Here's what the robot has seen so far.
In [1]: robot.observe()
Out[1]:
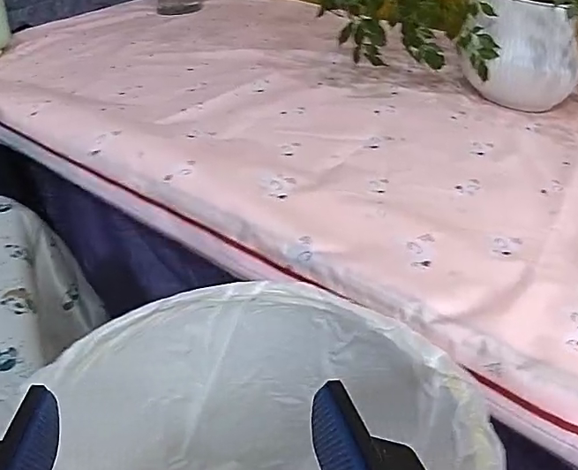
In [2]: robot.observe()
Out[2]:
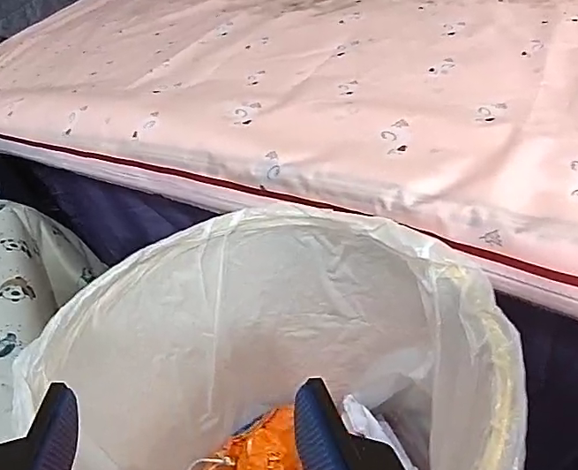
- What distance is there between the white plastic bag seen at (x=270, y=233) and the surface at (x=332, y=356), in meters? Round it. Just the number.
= 0.11
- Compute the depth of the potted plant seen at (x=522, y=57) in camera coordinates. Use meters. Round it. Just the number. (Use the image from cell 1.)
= 0.55
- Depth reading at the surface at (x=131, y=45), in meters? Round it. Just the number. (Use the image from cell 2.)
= 0.69
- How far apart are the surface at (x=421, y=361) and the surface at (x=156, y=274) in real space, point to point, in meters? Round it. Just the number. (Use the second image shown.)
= 0.17
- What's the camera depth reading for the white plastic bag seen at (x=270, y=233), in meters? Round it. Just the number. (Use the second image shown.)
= 0.34
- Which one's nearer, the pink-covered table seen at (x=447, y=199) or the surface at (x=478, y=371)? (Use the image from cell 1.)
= surface at (x=478, y=371)
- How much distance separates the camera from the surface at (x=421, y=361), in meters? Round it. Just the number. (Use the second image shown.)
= 0.32
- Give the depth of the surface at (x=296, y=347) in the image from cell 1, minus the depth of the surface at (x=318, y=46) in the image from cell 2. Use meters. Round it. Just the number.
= -0.13
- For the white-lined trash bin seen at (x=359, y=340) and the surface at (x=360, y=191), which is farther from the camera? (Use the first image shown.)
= surface at (x=360, y=191)
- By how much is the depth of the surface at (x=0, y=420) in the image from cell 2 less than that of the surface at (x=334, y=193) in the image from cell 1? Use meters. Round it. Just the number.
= 0.16
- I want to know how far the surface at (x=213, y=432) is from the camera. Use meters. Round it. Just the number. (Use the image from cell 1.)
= 0.41
